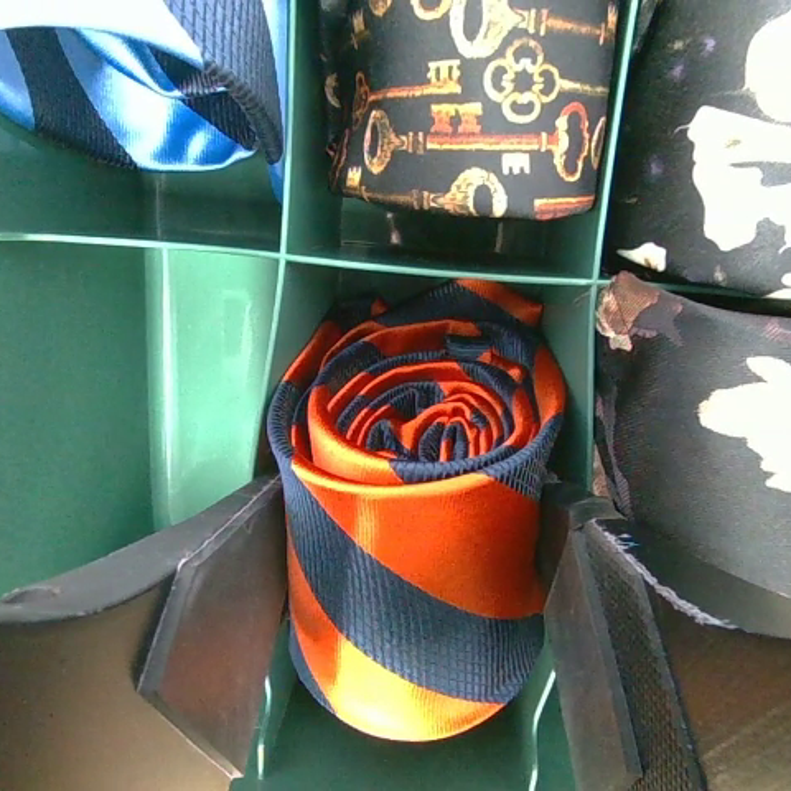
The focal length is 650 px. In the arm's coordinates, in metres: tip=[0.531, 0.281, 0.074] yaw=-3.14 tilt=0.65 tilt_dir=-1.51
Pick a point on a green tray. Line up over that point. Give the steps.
Green tray: at (38, 412)
Going straight down, the gripper lands at: (407, 472)
Gap right in the image ~ -0.083 m
Gap up in the image ~ 0.013 m
Image right, in the arm's axes = (cos(yaw), sin(yaw)) = (cos(-3.14), sin(-3.14)) = (-1.000, -0.002)
Image up, in the arm's axes = (-sin(yaw), cos(yaw)) = (0.002, -1.000)
Move = gap right * image right + gap up * image up = -0.083 * (-1.000, -0.002) + 0.013 * (0.002, -1.000) = (0.083, -0.013) m
New position = tip + move = (0.531, 0.281) + (0.083, -0.013) = (0.614, 0.268) m
Length of the move = sqrt(0.083**2 + (-0.013)**2) = 0.084 m
Lined up already (within 0.02 m)? 0.084 >= 0.02, so no
